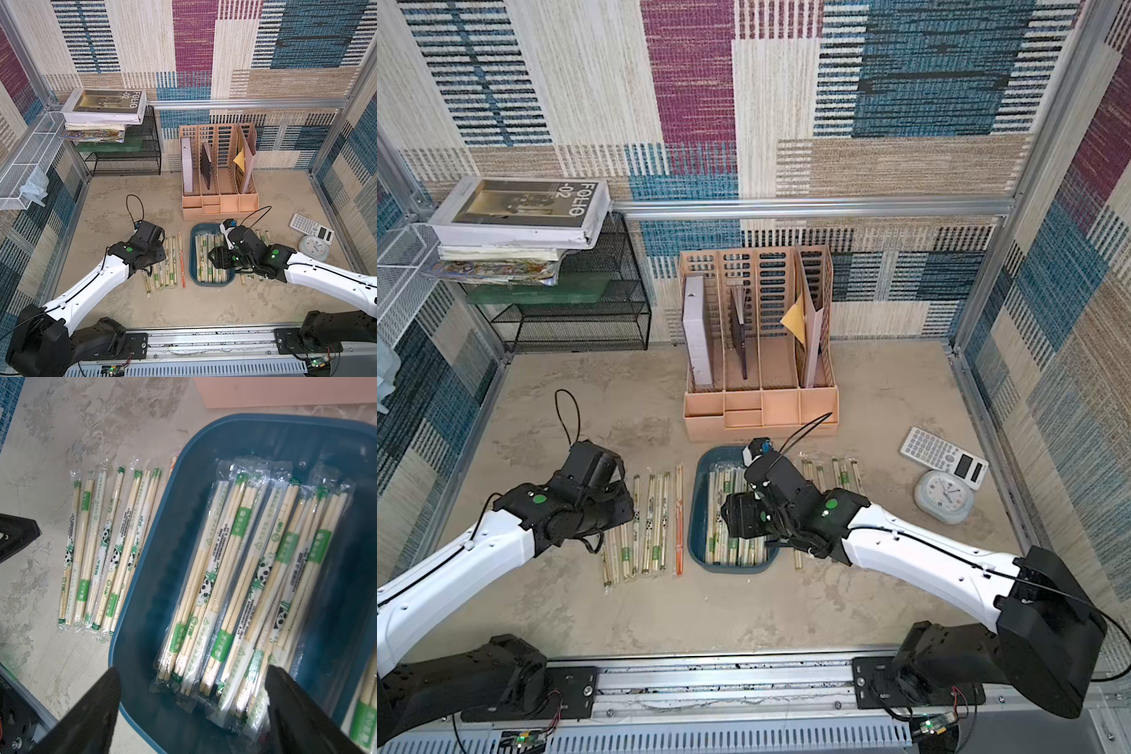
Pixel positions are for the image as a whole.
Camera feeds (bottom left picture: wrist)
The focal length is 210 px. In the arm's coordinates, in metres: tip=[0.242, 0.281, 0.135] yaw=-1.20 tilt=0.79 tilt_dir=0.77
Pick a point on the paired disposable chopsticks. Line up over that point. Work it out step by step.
Paired disposable chopsticks: at (249, 572)
Going straight down, the gripper lands at: (238, 653)
Gap right in the picture ≈ 0.014 m
Gap up in the picture ≈ 0.069 m
Picture right, in the arm's axes = (cos(yaw), sin(yaw)) = (cos(-1.20), sin(-1.20)) = (0.362, -0.932)
Picture up, in the arm's axes = (-sin(yaw), cos(yaw)) = (0.932, 0.362)
Move = gap right × picture right + gap up × picture up = 0.014 × (0.362, -0.932) + 0.069 × (0.932, 0.362) = (0.069, 0.012) m
Goal = tip + move = (0.242, 0.281) + (0.069, 0.012) = (0.311, 0.293) m
Distance to move = √(0.069² + 0.012²) = 0.070 m
Lined up before moving (within 0.02 m)? 0.070 ≥ 0.02, so no
